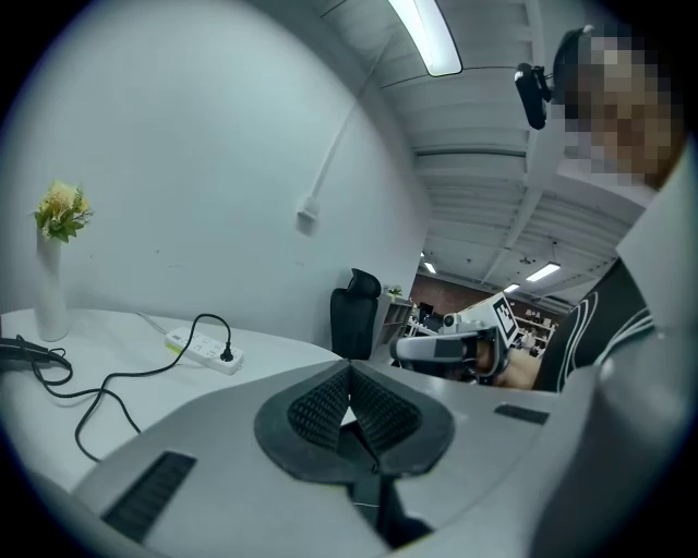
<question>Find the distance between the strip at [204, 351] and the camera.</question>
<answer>~13.2 inches</answer>
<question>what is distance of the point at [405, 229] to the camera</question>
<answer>~65.5 inches</answer>
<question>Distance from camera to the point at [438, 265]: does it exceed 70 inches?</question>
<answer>yes</answer>
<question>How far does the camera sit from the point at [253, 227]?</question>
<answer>~23.6 inches</answer>
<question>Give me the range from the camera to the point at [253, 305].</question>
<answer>~26.8 inches</answer>
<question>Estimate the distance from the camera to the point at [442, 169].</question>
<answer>~52.4 inches</answer>
